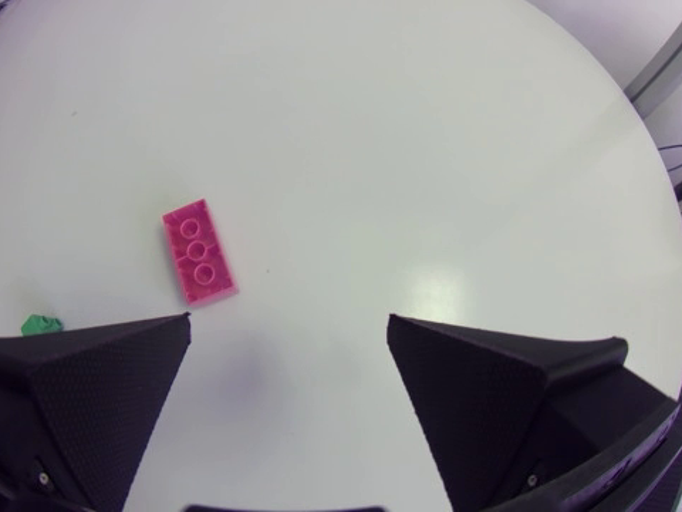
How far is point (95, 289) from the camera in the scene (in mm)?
187

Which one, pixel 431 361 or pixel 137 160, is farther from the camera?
pixel 137 160

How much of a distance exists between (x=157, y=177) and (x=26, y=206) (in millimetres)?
151

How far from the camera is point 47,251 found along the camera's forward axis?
0.610 feet

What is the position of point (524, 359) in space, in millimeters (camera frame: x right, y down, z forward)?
(36, 20, 54)

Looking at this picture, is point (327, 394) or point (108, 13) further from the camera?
point (108, 13)

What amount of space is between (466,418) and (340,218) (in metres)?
0.173

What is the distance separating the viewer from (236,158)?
0.227 meters

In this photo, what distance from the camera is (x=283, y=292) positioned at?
207mm

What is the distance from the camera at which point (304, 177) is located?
230 mm

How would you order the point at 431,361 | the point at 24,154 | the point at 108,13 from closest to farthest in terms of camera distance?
the point at 431,361 → the point at 24,154 → the point at 108,13

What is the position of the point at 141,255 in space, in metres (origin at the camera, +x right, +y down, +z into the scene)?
(-0.141, 0.001, 0.199)

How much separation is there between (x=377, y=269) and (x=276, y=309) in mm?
72

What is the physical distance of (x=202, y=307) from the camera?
0.197m

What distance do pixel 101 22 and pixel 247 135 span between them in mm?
331

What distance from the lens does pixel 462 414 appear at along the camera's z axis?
7.0 centimetres

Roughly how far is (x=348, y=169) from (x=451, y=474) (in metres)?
0.208

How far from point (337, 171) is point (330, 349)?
0.126m

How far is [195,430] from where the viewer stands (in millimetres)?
175

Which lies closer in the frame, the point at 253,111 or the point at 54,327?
the point at 54,327

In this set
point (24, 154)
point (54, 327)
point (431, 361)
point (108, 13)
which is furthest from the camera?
point (108, 13)

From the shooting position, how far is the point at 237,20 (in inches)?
10.68

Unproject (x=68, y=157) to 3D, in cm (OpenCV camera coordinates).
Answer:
(-24.6, -9.0, 20.8)
